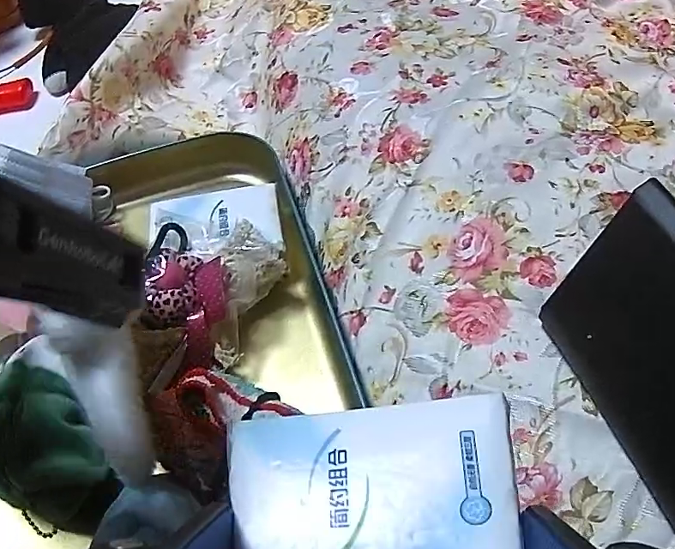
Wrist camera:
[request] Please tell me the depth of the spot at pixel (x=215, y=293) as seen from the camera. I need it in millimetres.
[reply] 297 mm
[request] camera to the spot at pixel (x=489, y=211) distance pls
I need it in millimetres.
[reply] 272 mm
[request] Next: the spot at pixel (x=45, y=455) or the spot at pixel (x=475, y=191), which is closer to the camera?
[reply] the spot at pixel (x=45, y=455)
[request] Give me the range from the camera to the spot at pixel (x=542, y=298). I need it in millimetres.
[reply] 246 mm
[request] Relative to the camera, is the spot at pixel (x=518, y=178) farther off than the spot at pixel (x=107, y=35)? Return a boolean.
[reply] false
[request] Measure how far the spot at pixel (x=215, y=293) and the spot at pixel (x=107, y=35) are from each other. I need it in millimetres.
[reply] 316 mm
